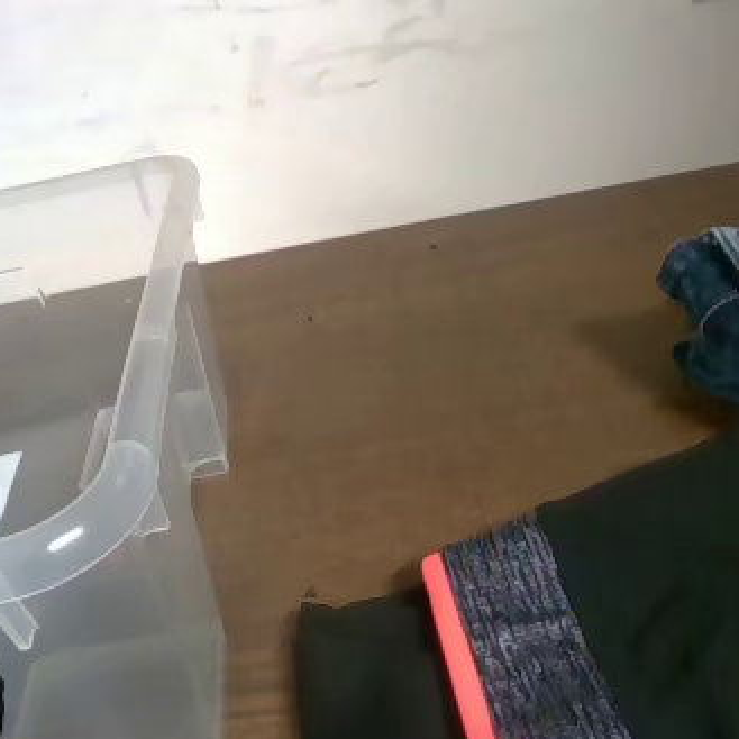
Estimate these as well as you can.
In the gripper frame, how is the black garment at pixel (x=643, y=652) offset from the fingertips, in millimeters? Right 89 mm, down 87 mm, forward 95 mm
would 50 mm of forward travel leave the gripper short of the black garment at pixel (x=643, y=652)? Yes
